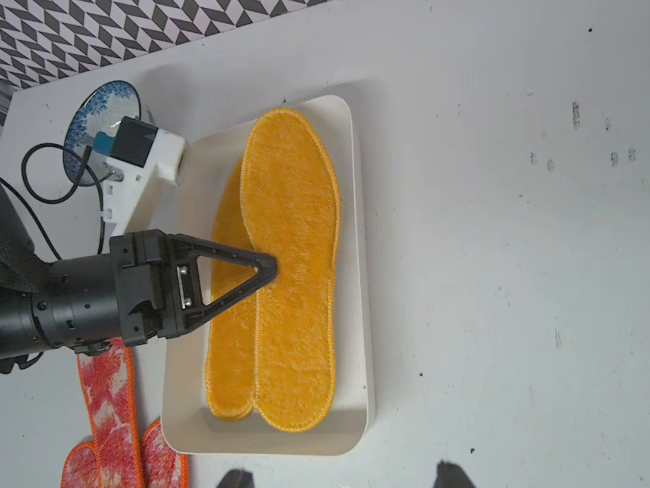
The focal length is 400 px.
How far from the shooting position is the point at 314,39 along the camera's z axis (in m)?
0.433

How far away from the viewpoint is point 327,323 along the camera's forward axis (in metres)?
0.309

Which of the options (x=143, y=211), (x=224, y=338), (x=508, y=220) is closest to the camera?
(x=143, y=211)

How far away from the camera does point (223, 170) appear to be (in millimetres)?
426

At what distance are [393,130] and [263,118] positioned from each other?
11.6cm

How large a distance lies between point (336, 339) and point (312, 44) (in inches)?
11.59

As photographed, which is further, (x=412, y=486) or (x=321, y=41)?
(x=321, y=41)

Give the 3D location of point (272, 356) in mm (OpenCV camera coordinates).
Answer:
(-40, 81, 304)

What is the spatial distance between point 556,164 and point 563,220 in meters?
0.042

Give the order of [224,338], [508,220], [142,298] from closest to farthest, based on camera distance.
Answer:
1. [142,298]
2. [508,220]
3. [224,338]

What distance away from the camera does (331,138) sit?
1.249 ft

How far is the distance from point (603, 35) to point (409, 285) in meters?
0.234

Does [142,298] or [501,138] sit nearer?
[142,298]

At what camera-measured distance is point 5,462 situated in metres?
0.450

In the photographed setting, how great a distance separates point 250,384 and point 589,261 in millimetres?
275

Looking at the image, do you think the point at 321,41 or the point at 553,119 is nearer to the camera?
the point at 553,119

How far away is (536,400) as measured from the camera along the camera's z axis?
0.271 meters

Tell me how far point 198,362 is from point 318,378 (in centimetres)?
13.6

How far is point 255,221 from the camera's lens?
316 millimetres

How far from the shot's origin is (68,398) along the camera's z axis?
0.432 metres

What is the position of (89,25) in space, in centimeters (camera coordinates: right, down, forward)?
(-31.5, -27.2, 52.7)

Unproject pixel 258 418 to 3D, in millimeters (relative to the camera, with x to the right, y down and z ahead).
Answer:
(-57, 139, 336)

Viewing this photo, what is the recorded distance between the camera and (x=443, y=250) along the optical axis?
0.317 meters
